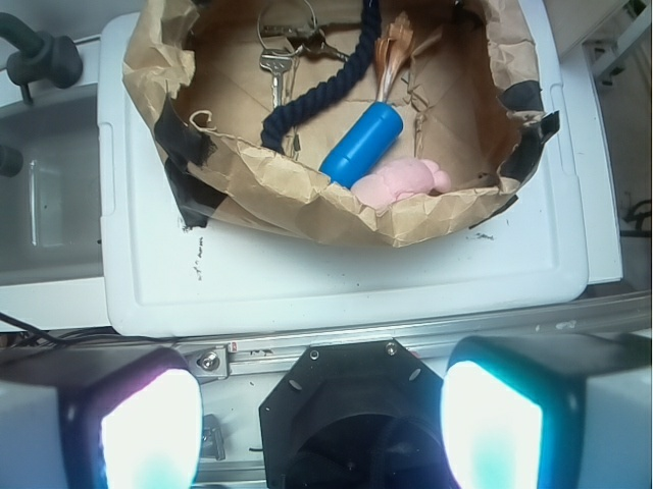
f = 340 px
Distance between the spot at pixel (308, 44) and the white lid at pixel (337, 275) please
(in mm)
194 millimeters
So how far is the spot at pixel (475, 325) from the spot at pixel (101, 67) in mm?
388 millimeters
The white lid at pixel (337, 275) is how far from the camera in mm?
269 millimeters
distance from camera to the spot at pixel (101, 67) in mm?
280 millimeters
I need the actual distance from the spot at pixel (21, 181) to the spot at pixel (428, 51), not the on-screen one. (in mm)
373 millimeters
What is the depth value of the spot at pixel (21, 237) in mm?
279 millimeters
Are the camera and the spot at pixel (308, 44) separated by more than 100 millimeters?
yes
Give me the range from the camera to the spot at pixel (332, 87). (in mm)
265 millimeters
